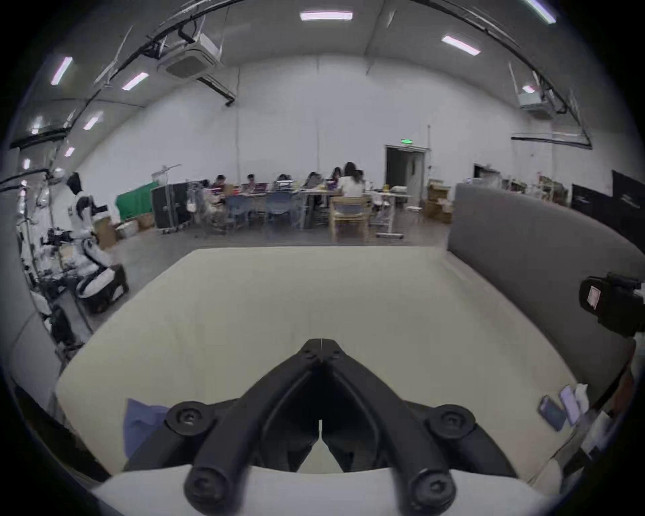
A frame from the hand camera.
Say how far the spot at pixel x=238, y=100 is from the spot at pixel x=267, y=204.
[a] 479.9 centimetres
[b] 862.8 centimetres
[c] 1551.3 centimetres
a
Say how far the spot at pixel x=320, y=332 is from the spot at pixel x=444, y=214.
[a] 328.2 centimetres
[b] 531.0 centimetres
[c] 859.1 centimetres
b
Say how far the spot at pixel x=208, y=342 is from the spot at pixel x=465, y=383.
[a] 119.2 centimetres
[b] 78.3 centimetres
b
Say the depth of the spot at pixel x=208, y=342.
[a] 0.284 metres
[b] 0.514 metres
b
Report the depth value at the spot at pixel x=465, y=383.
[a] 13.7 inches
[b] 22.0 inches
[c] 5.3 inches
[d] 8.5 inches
a
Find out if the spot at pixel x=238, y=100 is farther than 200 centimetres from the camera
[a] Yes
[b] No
a
